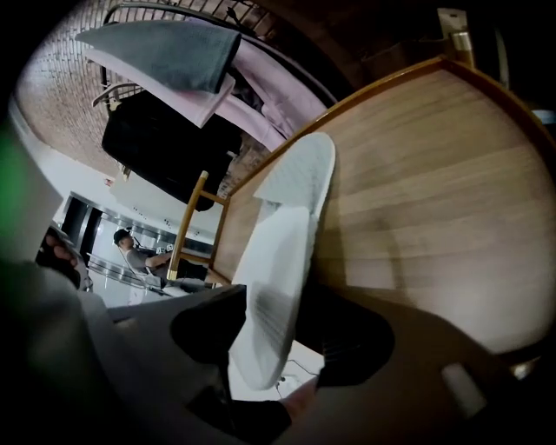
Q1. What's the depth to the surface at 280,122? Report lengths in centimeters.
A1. 31.5 cm

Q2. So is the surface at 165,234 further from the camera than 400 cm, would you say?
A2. No

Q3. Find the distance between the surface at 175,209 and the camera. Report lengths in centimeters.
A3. 132.8 cm

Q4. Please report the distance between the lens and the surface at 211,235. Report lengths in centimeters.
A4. 180.3 cm

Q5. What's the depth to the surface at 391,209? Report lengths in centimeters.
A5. 8.3 cm

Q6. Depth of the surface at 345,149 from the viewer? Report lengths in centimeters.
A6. 13.3 cm

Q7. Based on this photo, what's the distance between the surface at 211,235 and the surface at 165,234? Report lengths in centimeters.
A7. 93.9 cm

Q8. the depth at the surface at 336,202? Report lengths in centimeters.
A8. 12.6 cm

